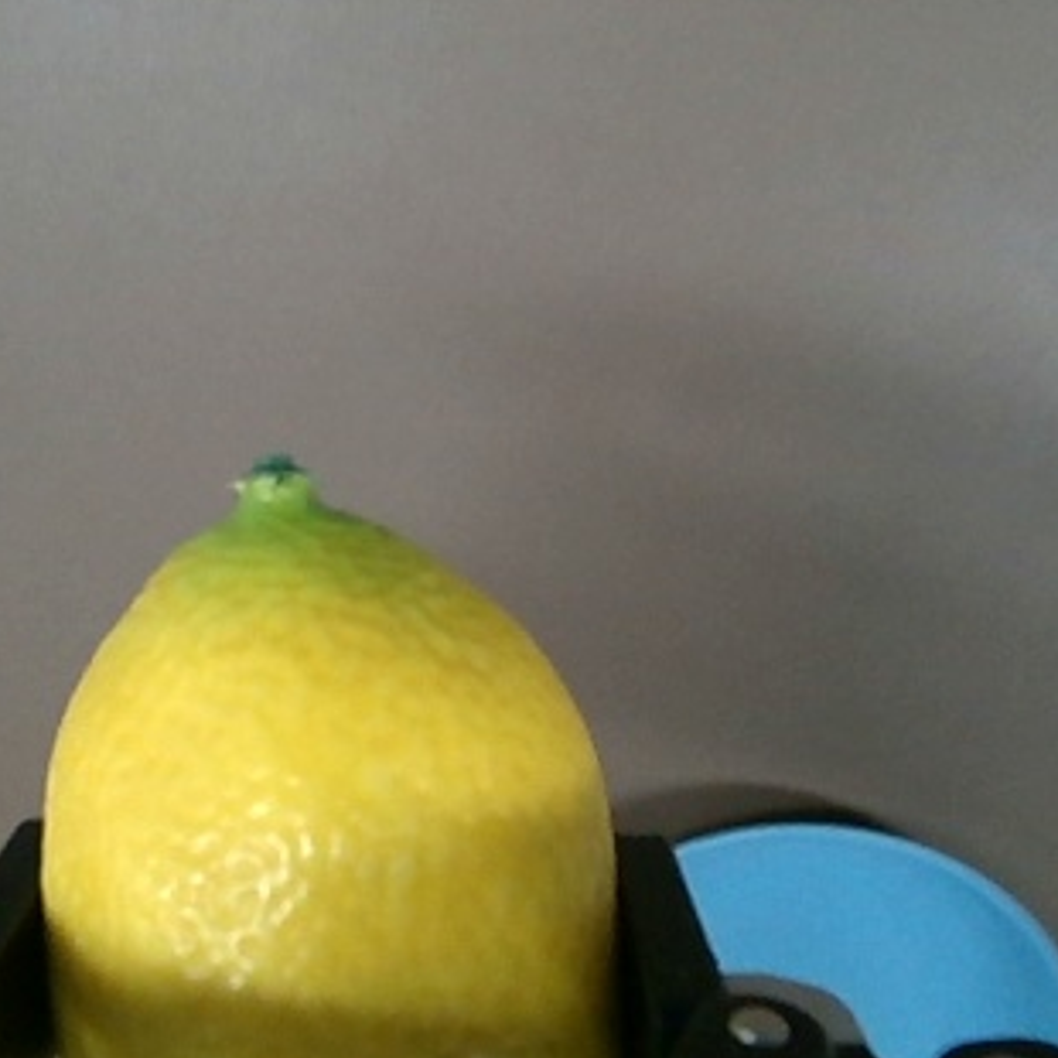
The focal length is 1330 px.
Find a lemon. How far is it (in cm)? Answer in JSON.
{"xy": [329, 824], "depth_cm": 12.3}
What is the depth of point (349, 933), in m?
0.120
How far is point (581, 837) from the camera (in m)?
0.139
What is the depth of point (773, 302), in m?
0.403
